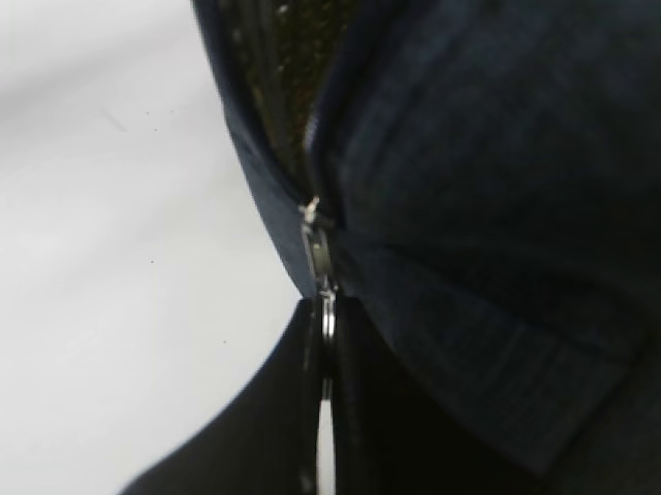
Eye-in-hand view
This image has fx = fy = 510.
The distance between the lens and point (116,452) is 7 inches.
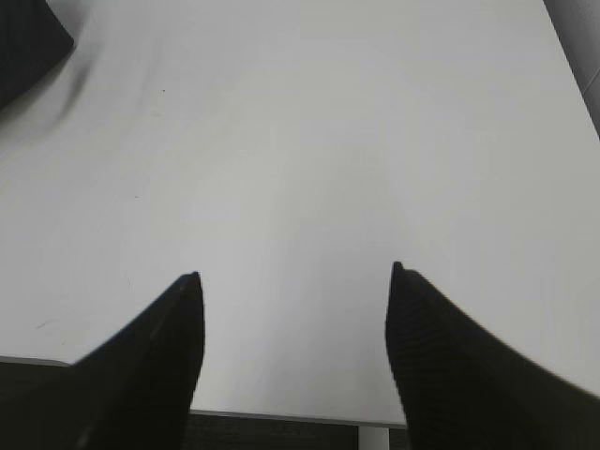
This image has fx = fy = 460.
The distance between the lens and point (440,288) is 14 inches.
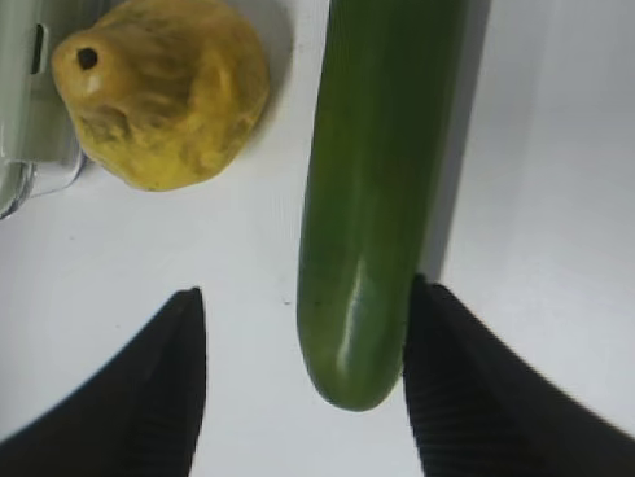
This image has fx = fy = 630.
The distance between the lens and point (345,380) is 8 inches.
